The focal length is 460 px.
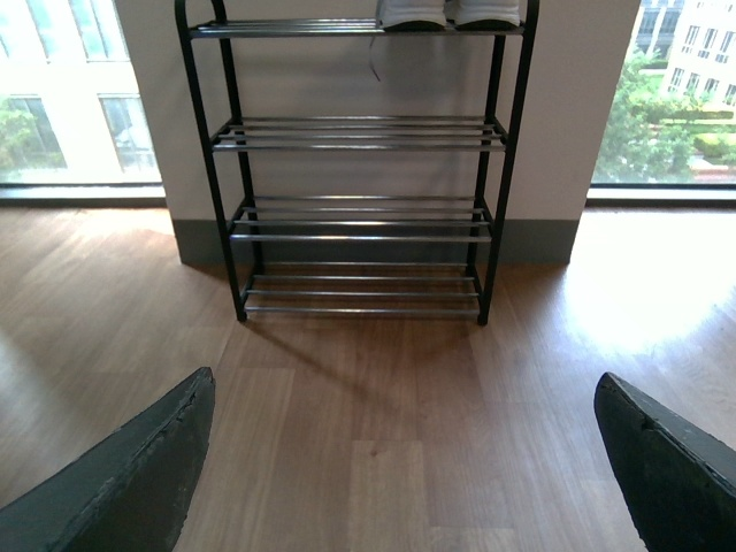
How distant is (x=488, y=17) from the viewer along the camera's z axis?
62.8 centimetres

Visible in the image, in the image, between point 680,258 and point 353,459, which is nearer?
point 353,459

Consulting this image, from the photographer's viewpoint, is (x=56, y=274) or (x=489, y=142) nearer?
(x=489, y=142)

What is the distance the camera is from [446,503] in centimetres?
61.8

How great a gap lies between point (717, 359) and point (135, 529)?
1026 millimetres

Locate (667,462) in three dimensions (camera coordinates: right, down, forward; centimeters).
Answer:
(5.1, 3.1, 7.7)

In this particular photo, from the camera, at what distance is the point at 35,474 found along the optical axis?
65.5 cm

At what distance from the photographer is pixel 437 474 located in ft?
2.15

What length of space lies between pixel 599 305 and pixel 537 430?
1.307ft

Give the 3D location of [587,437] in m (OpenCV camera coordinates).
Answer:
(0.335, 0.239, 0.697)

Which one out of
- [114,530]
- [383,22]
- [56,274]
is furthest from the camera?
[56,274]

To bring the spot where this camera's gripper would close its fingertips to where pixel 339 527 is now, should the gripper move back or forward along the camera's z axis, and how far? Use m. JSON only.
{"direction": "forward", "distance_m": 0.496}

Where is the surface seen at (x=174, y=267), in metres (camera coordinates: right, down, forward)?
(-0.480, -0.035, 1.129)

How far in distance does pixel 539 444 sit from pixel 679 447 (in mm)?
685

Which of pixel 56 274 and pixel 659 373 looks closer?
pixel 659 373

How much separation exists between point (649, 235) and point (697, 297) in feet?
0.93

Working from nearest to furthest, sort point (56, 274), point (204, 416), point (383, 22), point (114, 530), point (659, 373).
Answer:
point (114, 530) → point (204, 416) → point (383, 22) → point (659, 373) → point (56, 274)

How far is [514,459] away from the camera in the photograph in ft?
2.20

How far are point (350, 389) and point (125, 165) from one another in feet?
3.31

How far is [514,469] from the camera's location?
65.6 centimetres

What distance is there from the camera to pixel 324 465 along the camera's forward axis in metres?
0.67

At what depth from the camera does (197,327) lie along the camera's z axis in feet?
3.06

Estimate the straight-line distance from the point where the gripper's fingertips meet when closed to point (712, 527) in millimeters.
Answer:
56

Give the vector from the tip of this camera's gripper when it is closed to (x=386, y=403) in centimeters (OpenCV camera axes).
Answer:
(2.3, 18.1, 66.6)

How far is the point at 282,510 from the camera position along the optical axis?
61.8 centimetres

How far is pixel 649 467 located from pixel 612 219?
1.41 meters

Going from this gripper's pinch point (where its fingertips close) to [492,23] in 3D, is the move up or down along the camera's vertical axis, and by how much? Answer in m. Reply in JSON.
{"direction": "up", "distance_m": 0.383}
